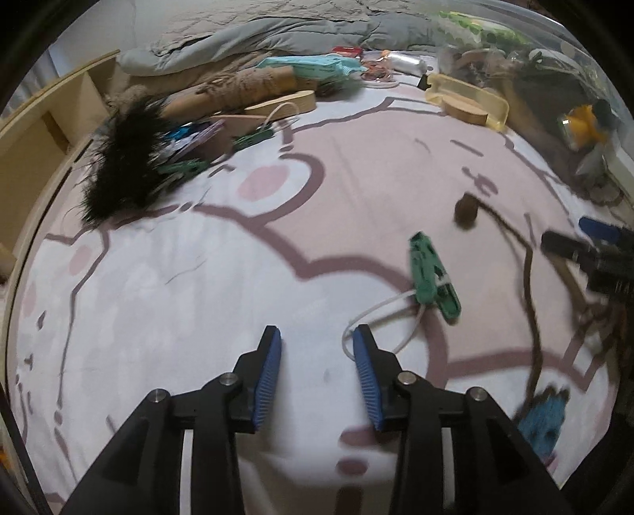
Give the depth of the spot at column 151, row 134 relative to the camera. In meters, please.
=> 0.169 meters
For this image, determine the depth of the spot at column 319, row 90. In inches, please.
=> 10.8 inches
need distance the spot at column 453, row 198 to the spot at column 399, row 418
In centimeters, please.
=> 15.4 centimeters
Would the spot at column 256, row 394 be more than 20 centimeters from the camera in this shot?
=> no
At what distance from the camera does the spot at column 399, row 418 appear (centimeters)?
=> 6.5 centimeters
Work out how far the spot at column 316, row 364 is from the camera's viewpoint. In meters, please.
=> 0.113 meters
